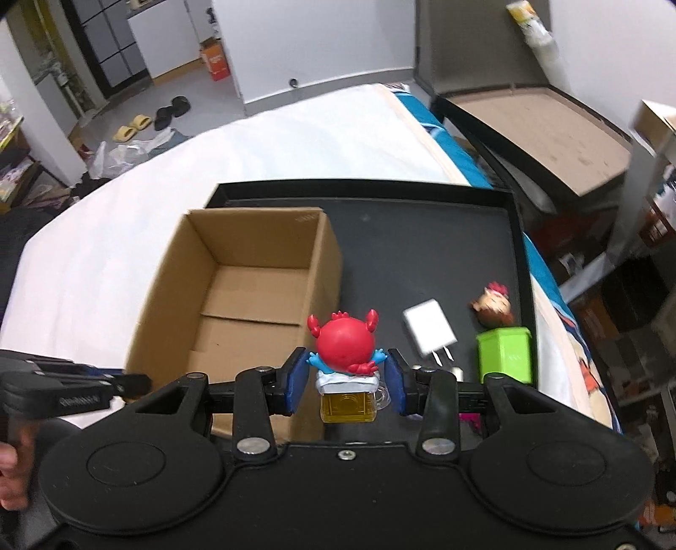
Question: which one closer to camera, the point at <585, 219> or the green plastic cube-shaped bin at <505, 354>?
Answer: green plastic cube-shaped bin at <505, 354>

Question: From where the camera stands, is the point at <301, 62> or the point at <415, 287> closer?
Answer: point at <415, 287>

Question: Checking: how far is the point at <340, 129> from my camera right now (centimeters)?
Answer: 49.9

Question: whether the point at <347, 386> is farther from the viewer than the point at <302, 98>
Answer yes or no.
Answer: no

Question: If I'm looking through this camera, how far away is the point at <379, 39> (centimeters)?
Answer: 123.9

